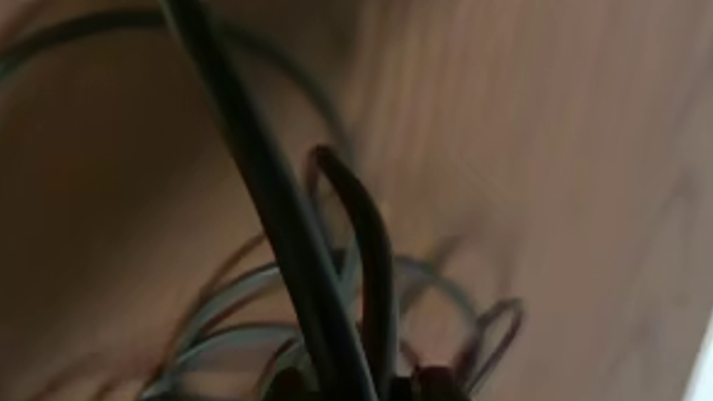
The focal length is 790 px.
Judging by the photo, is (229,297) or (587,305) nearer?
(229,297)

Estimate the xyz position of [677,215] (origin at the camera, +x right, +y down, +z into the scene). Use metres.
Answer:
(0.197, 0.009, 0.486)

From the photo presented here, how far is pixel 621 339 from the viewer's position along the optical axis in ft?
1.712

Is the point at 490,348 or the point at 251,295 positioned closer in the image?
the point at 251,295

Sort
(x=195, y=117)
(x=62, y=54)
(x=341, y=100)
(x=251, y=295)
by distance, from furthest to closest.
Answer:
(x=251, y=295) → (x=341, y=100) → (x=195, y=117) → (x=62, y=54)

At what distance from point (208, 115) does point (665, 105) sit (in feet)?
0.879

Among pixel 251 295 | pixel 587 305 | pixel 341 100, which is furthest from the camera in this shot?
pixel 587 305

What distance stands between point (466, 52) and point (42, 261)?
17.0 cm

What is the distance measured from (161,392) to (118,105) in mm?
120

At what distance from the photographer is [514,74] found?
0.330m

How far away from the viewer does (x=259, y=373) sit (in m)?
0.328

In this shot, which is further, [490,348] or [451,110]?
[490,348]

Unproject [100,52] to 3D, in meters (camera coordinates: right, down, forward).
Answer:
(-0.072, -0.042, 0.220)

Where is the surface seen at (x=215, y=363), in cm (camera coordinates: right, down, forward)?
(-5.4, 6.2, 30.9)

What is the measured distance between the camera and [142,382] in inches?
11.48

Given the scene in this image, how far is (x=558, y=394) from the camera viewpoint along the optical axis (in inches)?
19.85

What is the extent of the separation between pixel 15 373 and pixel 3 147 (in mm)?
81

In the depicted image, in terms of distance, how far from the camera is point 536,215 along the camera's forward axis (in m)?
0.392

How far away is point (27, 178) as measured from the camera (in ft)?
0.744

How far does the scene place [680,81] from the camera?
0.411 meters

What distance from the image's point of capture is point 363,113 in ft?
0.952

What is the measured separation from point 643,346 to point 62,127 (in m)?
0.444

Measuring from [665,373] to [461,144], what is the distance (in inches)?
13.96
